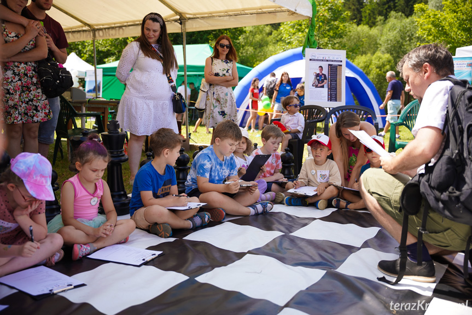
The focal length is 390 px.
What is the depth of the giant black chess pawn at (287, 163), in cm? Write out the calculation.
Endpoints: (286, 147), (288, 180)
Actual size ≈ 34.3 cm
Size in the image = √((288 - 286)² + (180 - 147)²) = 33 px
Distance from the camera = focal length × actual size / size in the image = 390 × 34.3 / 33 = 405.4 cm
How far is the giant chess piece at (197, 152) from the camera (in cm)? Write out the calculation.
Endpoints: (202, 146), (192, 157)
Actual size ≈ 15.2 cm
Size in the image = √((202 - 192)² + (157 - 146)²) = 15 px
Distance from the camera = focal length × actual size / size in the image = 390 × 15.2 / 15 = 395.2 cm
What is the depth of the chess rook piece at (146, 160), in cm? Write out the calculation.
Endpoints: (139, 165), (152, 157)
Actual size ≈ 14.4 cm
Size in the image = √((152 - 139)² + (165 - 157)²) = 15 px
Distance from the camera = focal length × actual size / size in the image = 390 × 14.4 / 15 = 374.4 cm
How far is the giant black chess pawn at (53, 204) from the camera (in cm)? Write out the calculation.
Endpoints: (52, 169), (52, 218)
Actual size ≈ 35.2 cm
Size in the image = 218 - 169 = 49 px
Distance from the camera = focal length × actual size / size in the image = 390 × 35.2 / 49 = 280.2 cm
